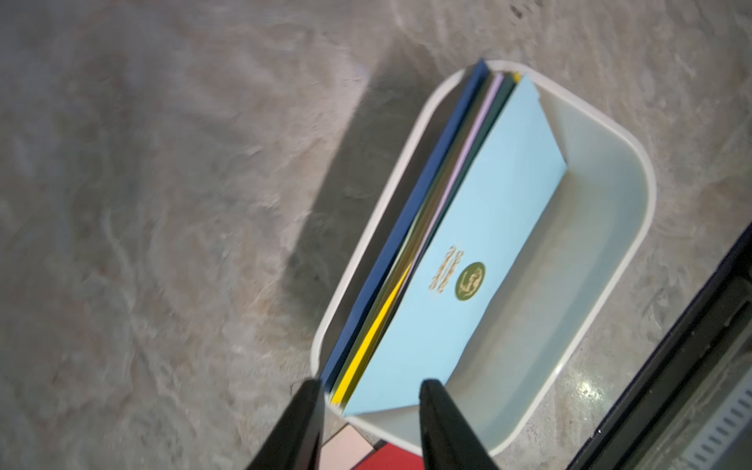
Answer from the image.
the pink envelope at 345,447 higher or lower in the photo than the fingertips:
lower
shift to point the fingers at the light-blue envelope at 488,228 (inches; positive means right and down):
+3.2, -0.5
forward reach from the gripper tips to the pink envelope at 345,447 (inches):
3.5
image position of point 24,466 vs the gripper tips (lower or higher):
lower
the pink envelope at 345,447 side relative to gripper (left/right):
left
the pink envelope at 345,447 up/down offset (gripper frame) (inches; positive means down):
+8.4
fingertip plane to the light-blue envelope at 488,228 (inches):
4.0
